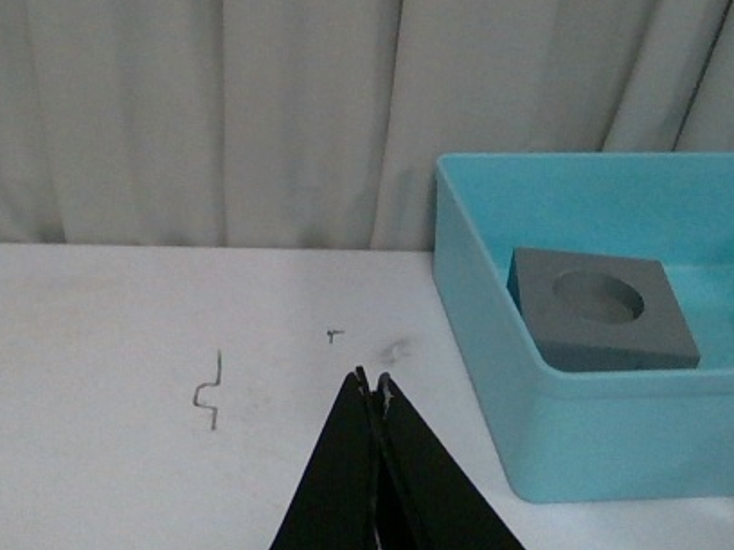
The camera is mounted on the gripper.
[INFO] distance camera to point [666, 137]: 57 centimetres
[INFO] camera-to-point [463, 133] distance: 53 centimetres
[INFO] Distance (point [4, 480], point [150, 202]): 24 centimetres
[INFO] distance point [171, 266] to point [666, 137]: 40 centimetres
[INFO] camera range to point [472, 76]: 50 centimetres
